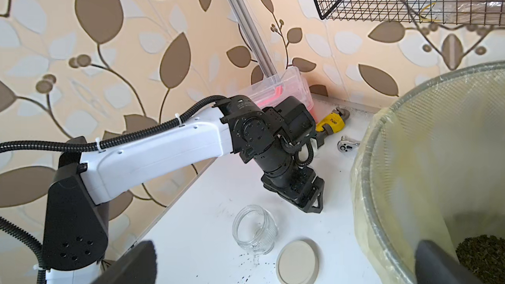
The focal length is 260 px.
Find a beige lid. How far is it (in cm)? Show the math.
Position in the image: (298, 260)
Edges: (277, 276), (317, 257)
Apparent size = √((317 − 277)² + (276 − 257)²) = 44 px
Actual size ≈ 8.3 cm
Depth = focal length × actual size / apparent size = 260 × 8.3 / 44 = 49.0 cm
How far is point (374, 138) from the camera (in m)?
0.288
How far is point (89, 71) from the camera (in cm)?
64.5
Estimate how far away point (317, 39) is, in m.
0.711
